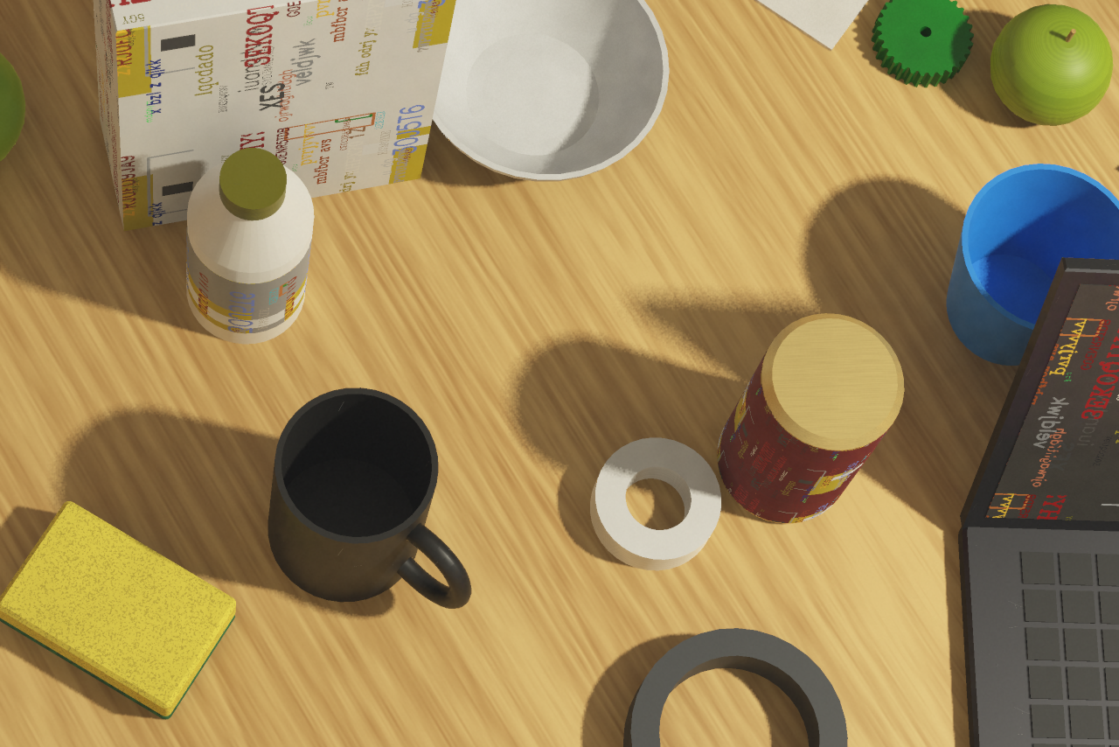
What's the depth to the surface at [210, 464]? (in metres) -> 1.37 m
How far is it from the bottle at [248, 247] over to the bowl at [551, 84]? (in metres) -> 0.23 m
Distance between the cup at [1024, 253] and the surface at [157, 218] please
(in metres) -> 0.44 m
